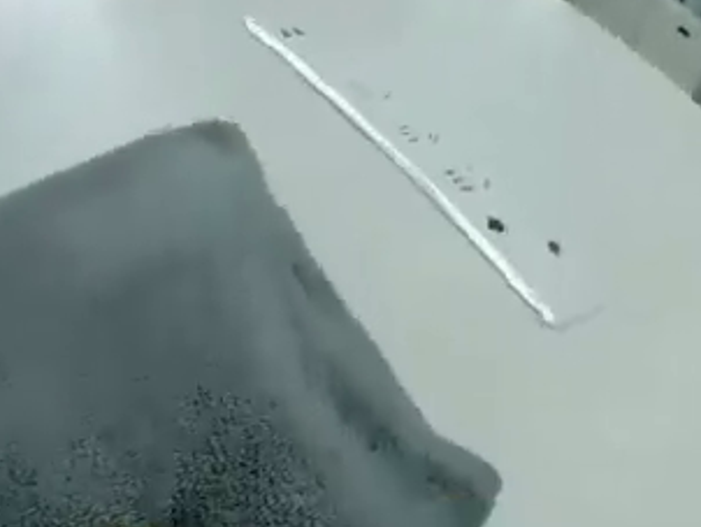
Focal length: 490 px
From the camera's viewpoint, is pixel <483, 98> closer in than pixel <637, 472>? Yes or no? No.
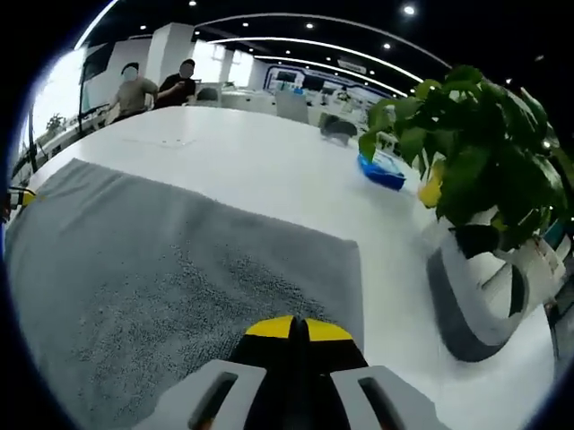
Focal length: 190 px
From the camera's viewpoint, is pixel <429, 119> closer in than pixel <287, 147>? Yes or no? Yes.
